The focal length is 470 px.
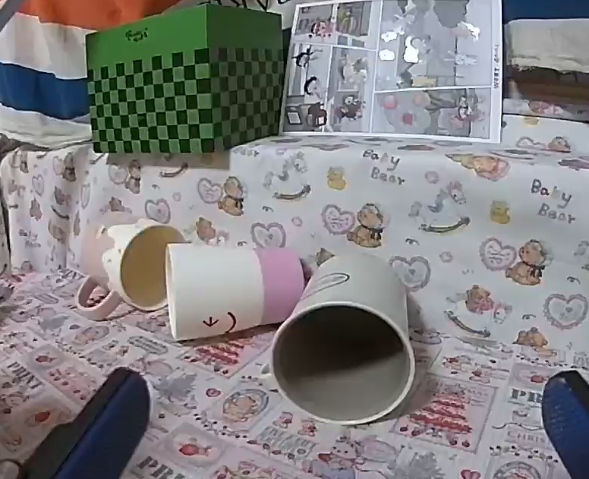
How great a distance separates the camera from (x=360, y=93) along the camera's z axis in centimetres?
44.8

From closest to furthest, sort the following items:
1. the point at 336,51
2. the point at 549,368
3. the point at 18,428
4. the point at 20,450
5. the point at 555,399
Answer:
the point at 555,399 < the point at 20,450 < the point at 18,428 < the point at 549,368 < the point at 336,51

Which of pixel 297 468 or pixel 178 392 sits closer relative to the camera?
pixel 297 468

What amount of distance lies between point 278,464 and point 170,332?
7.25 inches

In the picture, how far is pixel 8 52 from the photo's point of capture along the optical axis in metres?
0.532

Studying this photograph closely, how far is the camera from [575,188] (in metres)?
0.284

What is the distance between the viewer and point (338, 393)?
0.985 ft

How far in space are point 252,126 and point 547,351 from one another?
33.6cm

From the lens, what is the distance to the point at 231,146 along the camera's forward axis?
0.420m

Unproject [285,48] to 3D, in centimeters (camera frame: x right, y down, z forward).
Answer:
(-1.3, -21.1, 48.6)

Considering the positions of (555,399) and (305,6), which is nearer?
(555,399)

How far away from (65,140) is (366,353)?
47.3 centimetres

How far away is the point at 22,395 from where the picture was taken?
0.290 metres

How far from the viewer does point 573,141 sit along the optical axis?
363mm

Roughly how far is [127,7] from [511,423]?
574 mm

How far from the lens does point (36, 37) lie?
523 millimetres

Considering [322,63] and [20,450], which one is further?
[322,63]

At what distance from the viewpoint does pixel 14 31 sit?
521 mm

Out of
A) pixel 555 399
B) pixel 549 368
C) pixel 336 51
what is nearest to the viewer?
pixel 555 399

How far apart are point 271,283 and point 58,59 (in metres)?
0.428

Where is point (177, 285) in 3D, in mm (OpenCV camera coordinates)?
(-87, 33, 336)

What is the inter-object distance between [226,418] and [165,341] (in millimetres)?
118

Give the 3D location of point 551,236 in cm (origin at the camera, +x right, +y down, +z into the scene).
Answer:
(18.7, -0.2, 30.4)
